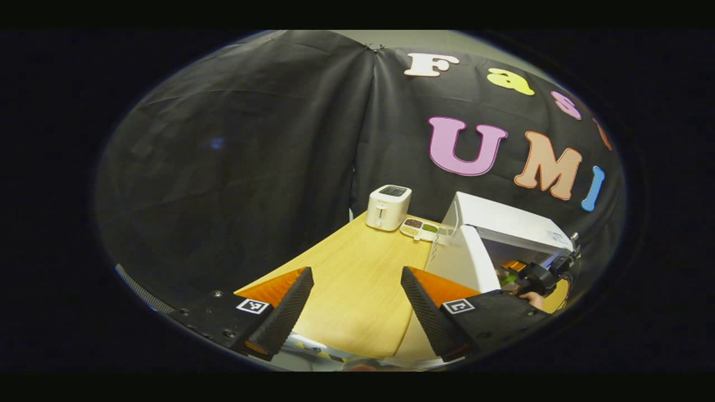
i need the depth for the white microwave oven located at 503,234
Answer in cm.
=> 24.3 cm
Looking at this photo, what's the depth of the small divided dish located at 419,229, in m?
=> 0.643 m
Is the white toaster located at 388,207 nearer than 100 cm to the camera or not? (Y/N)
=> Y
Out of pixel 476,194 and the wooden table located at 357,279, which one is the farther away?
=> pixel 476,194
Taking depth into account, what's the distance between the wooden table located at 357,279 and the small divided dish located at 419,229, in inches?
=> 14.1 in
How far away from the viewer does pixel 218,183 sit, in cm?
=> 37.5 cm
